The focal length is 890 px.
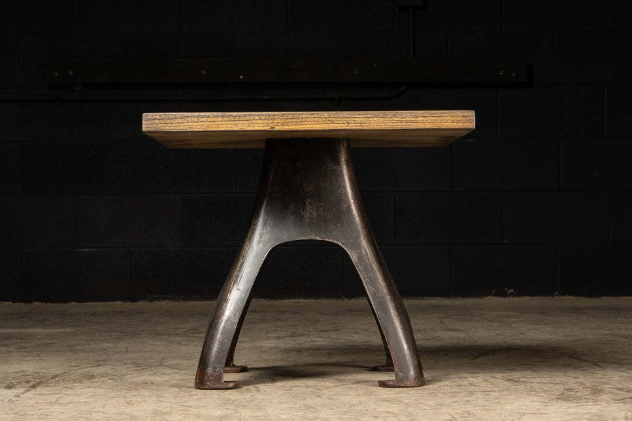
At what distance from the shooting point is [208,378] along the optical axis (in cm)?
184

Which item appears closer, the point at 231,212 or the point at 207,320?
the point at 207,320

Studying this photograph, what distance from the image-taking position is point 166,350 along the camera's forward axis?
2.43 metres

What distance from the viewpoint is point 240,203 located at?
376cm

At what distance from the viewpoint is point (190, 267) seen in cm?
375

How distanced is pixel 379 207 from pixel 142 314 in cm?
111

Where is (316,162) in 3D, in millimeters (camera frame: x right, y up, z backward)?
(0, 102, -1886)

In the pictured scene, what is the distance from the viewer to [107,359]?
227 centimetres

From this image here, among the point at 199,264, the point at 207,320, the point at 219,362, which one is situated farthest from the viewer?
the point at 199,264

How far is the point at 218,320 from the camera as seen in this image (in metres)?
1.85

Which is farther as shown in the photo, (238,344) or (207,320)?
(207,320)

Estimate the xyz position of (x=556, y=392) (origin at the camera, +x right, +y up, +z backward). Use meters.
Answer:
(0.48, -0.37, -1.78)

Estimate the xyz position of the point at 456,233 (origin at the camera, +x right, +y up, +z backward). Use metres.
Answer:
(0.60, -0.10, -3.79)

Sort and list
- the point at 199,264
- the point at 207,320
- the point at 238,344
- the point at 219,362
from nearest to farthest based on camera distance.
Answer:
1. the point at 219,362
2. the point at 238,344
3. the point at 207,320
4. the point at 199,264

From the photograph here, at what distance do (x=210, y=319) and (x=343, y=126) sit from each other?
515mm

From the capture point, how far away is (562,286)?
3794 millimetres

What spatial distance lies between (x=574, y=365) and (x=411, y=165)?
5.83 ft

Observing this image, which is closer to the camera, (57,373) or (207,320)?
(57,373)

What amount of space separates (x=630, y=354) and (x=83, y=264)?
2.31 metres

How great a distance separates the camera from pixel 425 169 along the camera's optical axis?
380 centimetres

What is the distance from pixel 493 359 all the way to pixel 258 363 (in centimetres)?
59

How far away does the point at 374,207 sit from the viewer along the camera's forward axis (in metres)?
3.78

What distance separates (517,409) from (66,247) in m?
2.56
